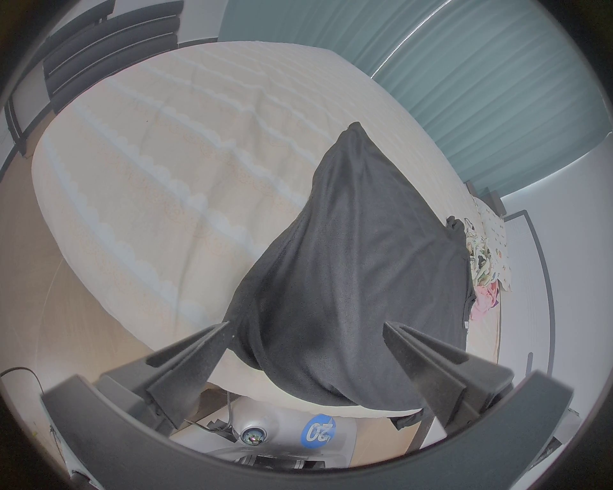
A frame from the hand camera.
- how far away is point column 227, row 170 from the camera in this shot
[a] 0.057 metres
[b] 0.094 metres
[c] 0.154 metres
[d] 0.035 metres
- c
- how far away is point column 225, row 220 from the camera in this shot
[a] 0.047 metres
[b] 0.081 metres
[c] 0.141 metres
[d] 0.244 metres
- c
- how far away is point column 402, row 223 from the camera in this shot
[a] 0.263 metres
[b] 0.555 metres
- a
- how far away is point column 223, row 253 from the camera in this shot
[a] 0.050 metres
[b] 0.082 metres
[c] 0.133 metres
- c
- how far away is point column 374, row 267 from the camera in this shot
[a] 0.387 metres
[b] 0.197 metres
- b
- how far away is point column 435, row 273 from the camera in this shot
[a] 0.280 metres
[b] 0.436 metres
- a
